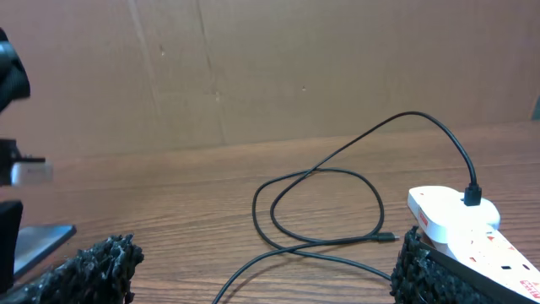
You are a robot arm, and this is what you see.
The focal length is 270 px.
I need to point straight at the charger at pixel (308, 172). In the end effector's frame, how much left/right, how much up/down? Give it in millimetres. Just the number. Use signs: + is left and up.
[-70, -166]

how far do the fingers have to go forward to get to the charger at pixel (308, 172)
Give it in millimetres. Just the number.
355

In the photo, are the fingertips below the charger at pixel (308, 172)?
yes

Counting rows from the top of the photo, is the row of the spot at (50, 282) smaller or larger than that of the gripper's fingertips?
larger

